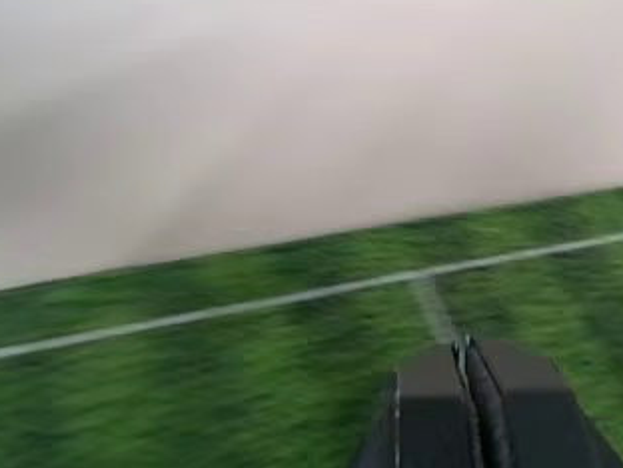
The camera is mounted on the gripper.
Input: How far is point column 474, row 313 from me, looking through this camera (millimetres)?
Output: 139
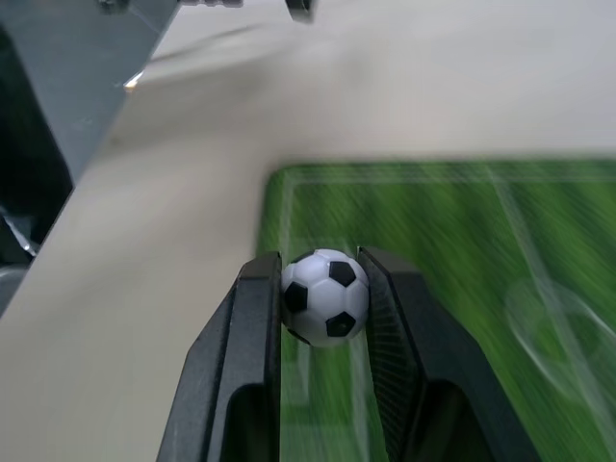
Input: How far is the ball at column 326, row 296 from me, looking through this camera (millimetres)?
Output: 83
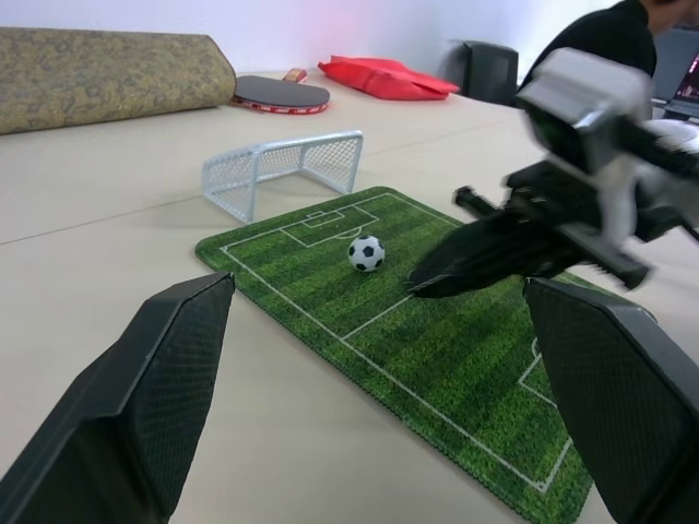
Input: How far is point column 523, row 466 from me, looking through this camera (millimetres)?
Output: 161
